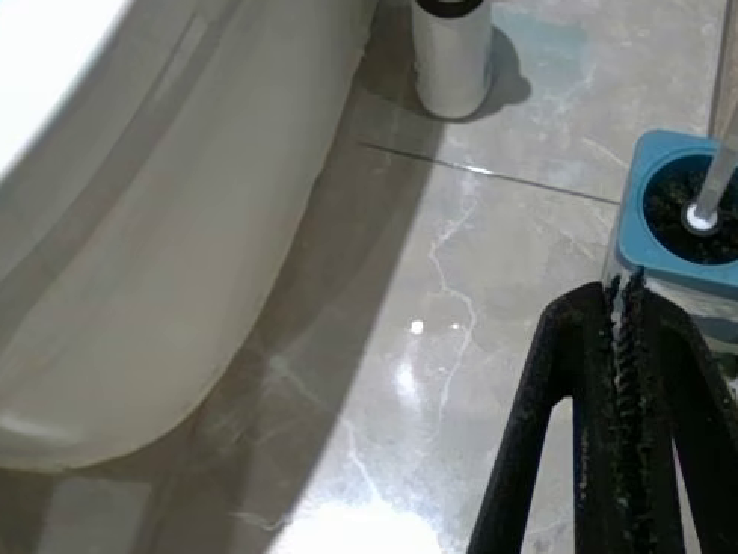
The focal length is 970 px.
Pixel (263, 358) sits 747 mm from the camera.
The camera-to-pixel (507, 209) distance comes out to 788 mm.
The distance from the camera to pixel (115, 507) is 712 mm.
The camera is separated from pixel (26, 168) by 359 mm.
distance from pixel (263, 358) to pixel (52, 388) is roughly 175 mm
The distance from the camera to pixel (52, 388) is 610 mm.
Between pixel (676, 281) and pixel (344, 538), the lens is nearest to pixel (676, 281).
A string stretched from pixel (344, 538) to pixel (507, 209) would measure 291 mm.
